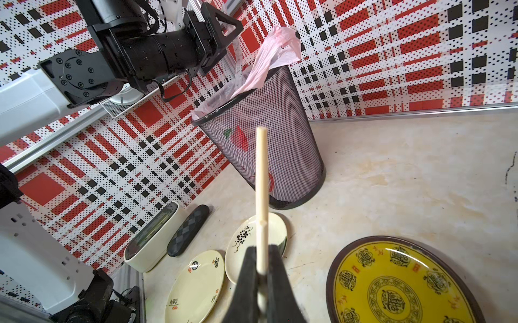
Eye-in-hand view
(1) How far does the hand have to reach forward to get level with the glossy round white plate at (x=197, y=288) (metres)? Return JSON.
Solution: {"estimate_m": 0.173}
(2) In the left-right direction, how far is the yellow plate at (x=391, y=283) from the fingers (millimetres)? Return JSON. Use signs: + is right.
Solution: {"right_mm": 170}
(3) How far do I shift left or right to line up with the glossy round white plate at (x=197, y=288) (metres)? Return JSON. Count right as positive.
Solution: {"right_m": -0.143}
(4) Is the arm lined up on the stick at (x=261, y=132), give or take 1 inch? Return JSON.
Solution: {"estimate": false}
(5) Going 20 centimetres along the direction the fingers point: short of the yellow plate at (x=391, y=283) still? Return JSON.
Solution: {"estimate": false}
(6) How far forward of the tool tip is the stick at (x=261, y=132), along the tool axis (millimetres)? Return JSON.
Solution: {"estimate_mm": 15}
